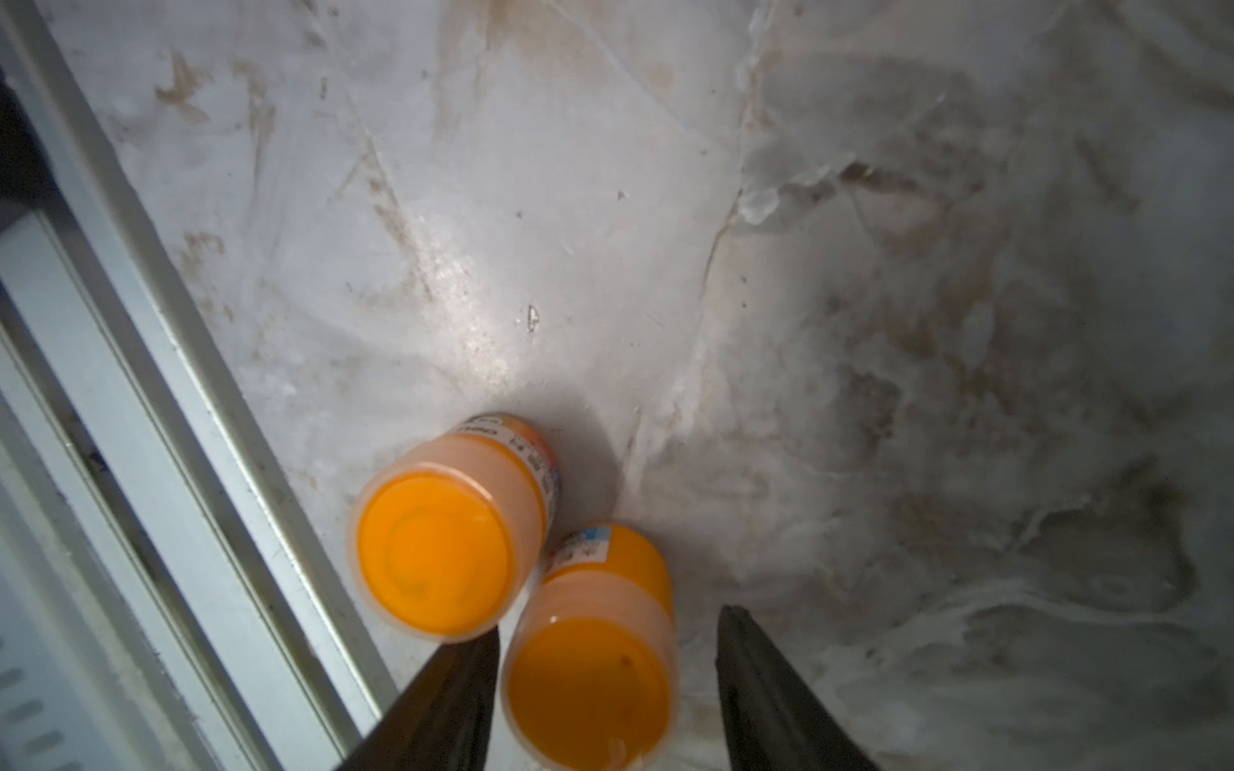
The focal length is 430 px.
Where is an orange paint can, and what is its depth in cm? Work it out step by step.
Pixel: (590, 681)
Opposite edges: (509, 647), (677, 647)
Size in the image = 677 - 509 = 168 px
True size: about 3.1 cm
Distance = focal length * true size / size in the image = 430 * 3.1 / 168 = 7.9 cm
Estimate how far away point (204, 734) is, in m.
0.131
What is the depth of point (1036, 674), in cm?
10.4
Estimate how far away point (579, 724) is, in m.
0.079
